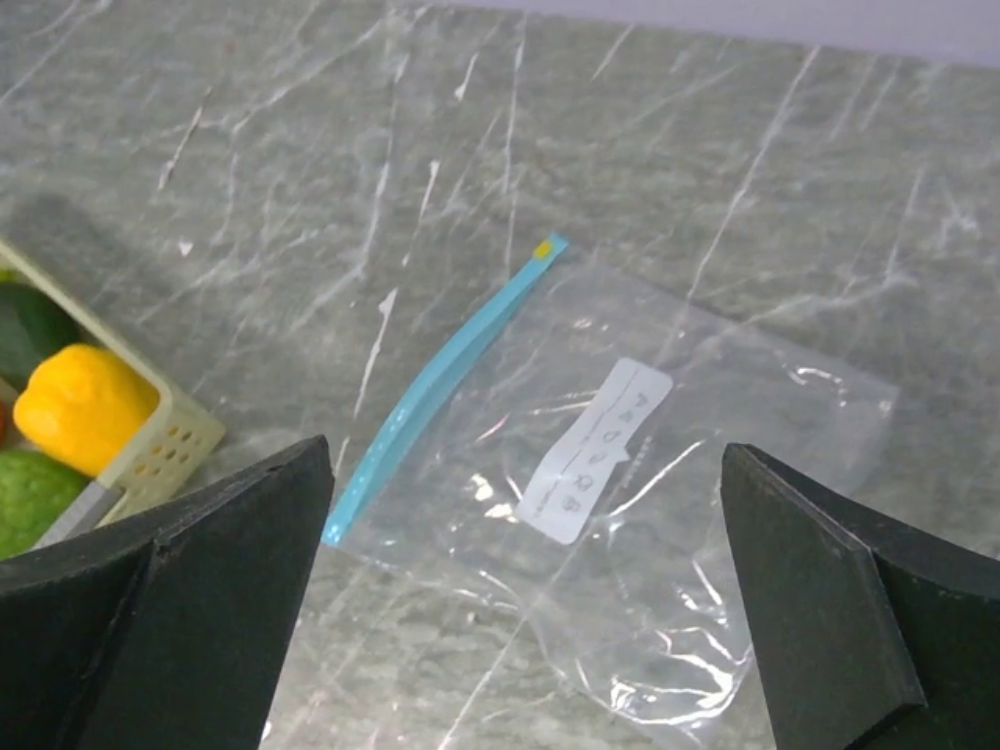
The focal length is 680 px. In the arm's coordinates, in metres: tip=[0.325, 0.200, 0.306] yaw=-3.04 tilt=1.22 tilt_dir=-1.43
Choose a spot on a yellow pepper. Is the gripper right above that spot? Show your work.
Yellow pepper: at (85, 405)
Where the gripper would land: (598, 560)
Gap right in the picture ~ -0.315 m
Gap up in the picture ~ 0.090 m
Picture right, in the arm's axes = (cos(yaw), sin(yaw)) = (cos(-3.04), sin(-3.04)) = (-0.995, -0.101)
Picture up, in the arm's axes = (-sin(yaw), cos(yaw)) = (0.101, -0.995)
Move = gap right * picture right + gap up * picture up = -0.315 * (-0.995, -0.101) + 0.090 * (0.101, -0.995) = (0.323, -0.058) m
Target = tip + move = (0.325, 0.200) + (0.323, -0.058) = (0.648, 0.142) m
Distance to move = sqrt(0.323**2 + (-0.058)**2) = 0.328 m
Lined up (within 0.02 m)? 0.328 >= 0.02, so no
